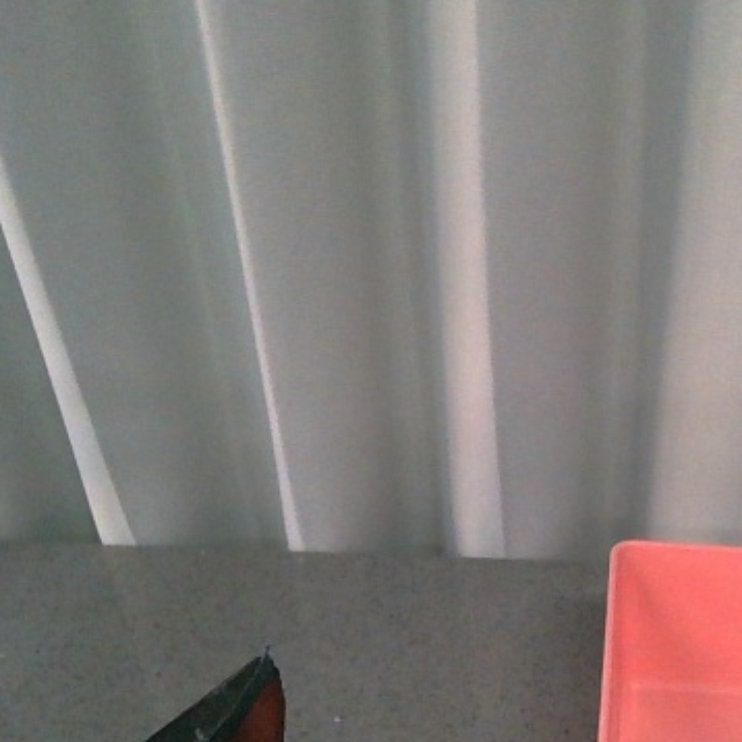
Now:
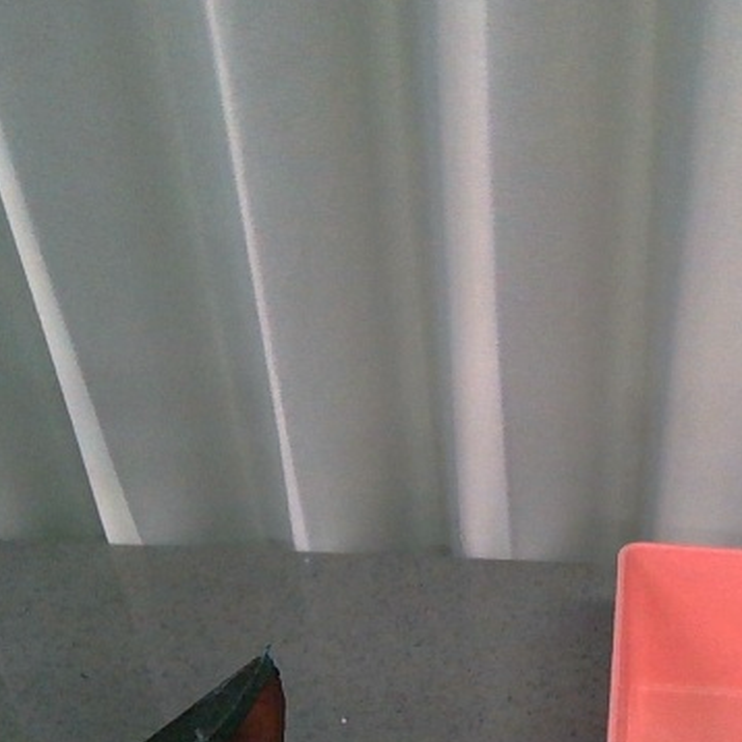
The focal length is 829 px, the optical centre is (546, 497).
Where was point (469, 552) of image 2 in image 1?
[462, 551]
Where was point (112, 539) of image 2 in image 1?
[106, 540]
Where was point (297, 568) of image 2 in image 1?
[290, 568]
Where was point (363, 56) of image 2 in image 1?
[355, 57]
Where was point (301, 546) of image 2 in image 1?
[295, 546]
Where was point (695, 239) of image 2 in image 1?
[686, 238]
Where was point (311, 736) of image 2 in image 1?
[305, 736]
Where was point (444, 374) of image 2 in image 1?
[437, 373]
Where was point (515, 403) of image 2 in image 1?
[507, 402]
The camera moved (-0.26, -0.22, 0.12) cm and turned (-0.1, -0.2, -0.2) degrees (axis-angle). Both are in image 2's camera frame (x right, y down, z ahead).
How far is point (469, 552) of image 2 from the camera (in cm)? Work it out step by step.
Same point in image 1: (462, 551)
Lens distortion: small
Without the rotation = (462, 551) rotated by (0.1, 0.2, 0.2) degrees = (465, 549)
Shift in x = 465 - 469 = -4 px, too small to triangulate
Estimated depth ≈ 68.2 cm
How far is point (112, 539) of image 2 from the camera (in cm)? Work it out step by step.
Same point in image 1: (106, 540)
Lens distortion: small
Without the rotation = (106, 540) rotated by (0.1, 0.2, 0.2) degrees = (110, 537)
Shift in x = 110 - 112 = -2 px, too small to triangulate
Estimated depth ≈ 68.5 cm
